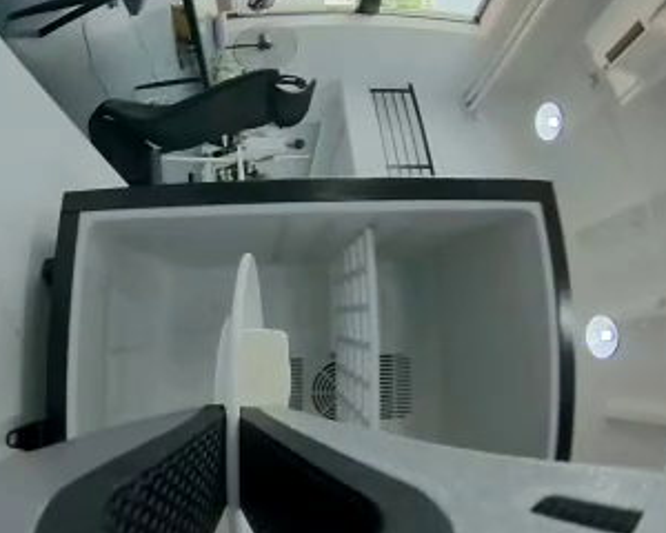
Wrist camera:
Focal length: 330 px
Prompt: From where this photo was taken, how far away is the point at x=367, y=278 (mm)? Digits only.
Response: 305

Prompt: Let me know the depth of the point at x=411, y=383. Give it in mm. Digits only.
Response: 467

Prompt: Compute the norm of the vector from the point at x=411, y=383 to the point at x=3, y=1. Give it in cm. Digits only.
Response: 173.1

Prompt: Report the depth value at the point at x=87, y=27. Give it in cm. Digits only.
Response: 124.7

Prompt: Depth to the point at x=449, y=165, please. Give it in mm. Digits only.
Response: 4908

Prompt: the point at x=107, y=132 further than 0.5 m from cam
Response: Yes

